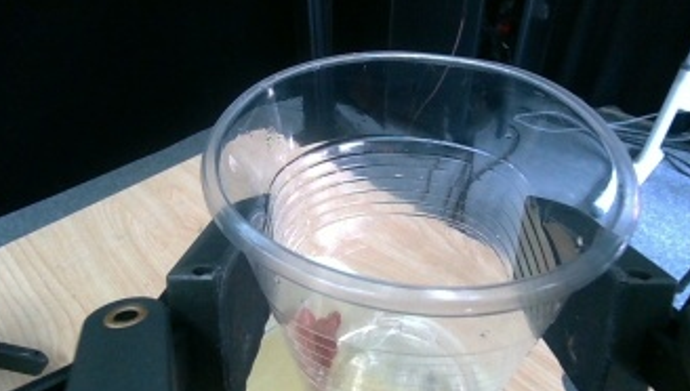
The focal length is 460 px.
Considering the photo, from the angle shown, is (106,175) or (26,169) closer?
(26,169)

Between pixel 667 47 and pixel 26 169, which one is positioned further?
pixel 667 47

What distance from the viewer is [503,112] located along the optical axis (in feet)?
0.386

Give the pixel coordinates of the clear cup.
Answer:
[417, 238]

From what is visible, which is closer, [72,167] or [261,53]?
[72,167]

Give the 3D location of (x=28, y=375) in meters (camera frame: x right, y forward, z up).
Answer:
(-0.271, 0.387, -0.154)

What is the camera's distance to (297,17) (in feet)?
4.766

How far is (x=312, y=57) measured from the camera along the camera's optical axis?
151.0 centimetres

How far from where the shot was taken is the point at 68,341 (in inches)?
16.33

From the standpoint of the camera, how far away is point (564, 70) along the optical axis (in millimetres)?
1939

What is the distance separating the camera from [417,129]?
13.9 cm

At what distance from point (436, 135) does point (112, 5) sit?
1.454 m

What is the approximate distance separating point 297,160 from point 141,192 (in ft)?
1.742

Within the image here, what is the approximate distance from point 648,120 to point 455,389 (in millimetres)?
2105

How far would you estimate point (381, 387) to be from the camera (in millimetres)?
79

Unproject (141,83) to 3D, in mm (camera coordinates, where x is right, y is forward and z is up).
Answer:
(-641, 1462, 356)

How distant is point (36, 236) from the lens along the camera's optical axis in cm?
53.4

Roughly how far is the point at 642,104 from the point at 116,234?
1.990 metres
